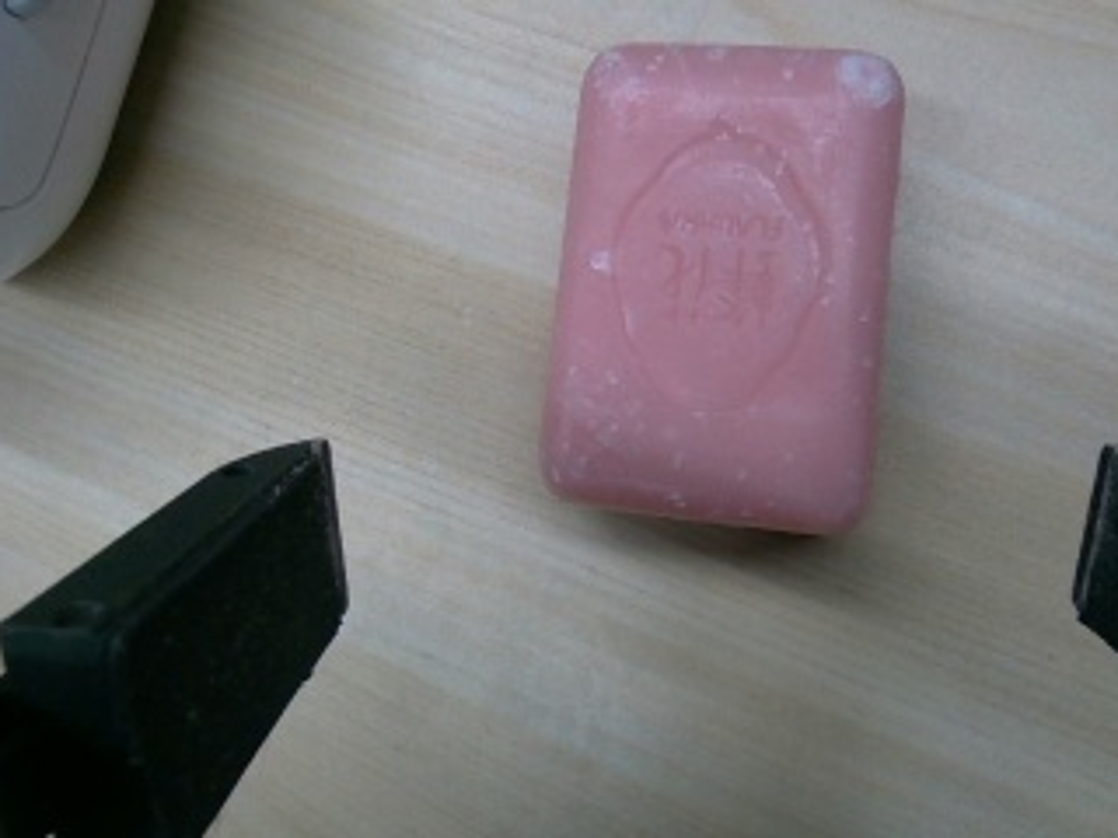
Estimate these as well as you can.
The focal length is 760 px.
**Question:** What distance is the pink soap bar at (710, 399) from the camera at?
**Answer:** 0.12 metres

**Question:** How long is the pink soap bar at (710, 399), measured along its longest visible side?
**Answer:** 0.07 metres

**Question:** How wide is the pink soap bar at (710, 399), so I know how far to open the claw?
**Answer:** 0.05 metres

